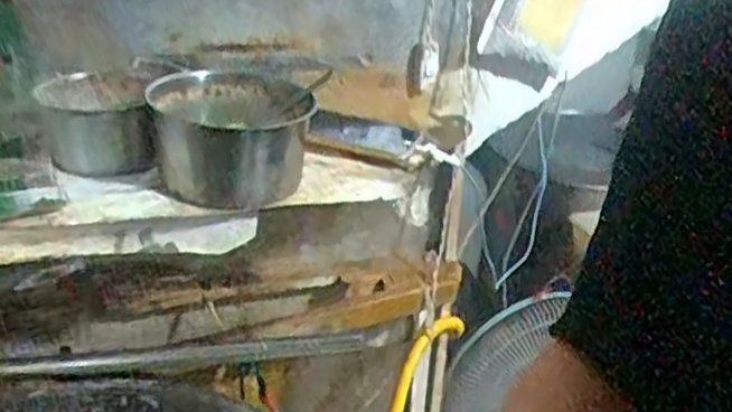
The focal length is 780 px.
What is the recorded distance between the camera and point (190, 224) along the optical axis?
748mm

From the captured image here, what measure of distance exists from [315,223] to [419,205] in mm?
132

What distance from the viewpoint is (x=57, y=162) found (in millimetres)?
755

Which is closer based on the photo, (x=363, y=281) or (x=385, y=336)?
(x=363, y=281)

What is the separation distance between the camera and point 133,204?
0.736 m

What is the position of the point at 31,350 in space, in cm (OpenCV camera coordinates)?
(-39.3, 17.0, 91.1)

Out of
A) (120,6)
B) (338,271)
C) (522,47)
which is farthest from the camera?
(338,271)

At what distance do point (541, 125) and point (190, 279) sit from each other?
0.492 meters

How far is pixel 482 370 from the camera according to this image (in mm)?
1191

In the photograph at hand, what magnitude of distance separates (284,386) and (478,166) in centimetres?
37.8

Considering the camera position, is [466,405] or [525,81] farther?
[466,405]

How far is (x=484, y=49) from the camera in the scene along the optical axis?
0.879m

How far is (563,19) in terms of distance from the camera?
88.7cm

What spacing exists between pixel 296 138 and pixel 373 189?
0.110 m

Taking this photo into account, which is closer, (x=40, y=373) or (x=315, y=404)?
(x=40, y=373)

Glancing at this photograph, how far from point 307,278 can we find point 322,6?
1.137ft

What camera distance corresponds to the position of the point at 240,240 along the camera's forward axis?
759 millimetres

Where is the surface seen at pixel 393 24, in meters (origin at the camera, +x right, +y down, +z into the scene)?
(0.030, -0.198, 0.844)

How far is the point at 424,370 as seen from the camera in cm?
101.0

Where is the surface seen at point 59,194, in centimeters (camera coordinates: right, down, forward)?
(-28.8, -1.1, 73.0)

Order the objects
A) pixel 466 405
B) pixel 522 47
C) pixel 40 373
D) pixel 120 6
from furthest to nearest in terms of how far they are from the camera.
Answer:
pixel 466 405, pixel 522 47, pixel 40 373, pixel 120 6

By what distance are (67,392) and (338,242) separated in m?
0.348

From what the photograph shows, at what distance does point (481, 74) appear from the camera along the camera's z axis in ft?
2.929
